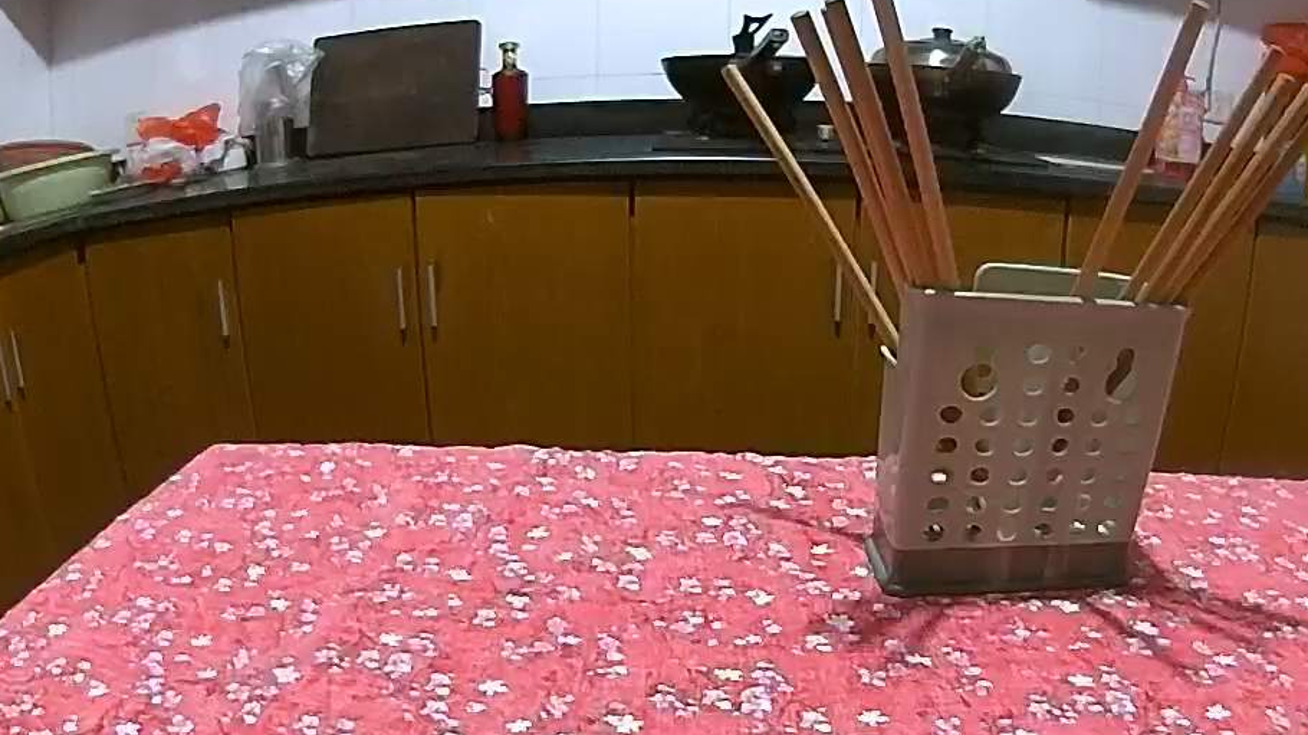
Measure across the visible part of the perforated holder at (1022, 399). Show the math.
True span ≈ 15.7 cm
Edges: (1009, 591), (1043, 268)
Apparent span = √((1043 - 1009)² + (591 - 268)²) = 325 px
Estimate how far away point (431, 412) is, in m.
1.549
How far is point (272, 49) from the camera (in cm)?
166.1
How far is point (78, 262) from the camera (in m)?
1.363
